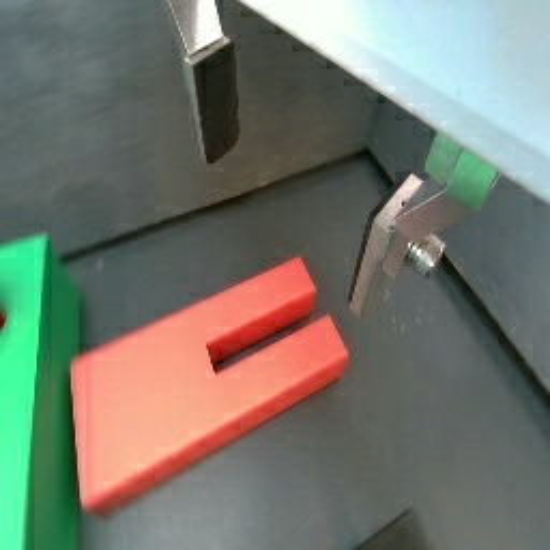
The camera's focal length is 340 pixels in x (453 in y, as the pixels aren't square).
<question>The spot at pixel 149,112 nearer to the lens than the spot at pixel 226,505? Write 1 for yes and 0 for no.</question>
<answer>0</answer>
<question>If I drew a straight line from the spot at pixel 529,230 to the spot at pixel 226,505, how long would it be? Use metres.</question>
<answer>0.231 meters</answer>
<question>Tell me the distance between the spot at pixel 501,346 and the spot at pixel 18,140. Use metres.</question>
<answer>0.352 meters</answer>
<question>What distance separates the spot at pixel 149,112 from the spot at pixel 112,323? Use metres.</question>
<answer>0.121 meters</answer>
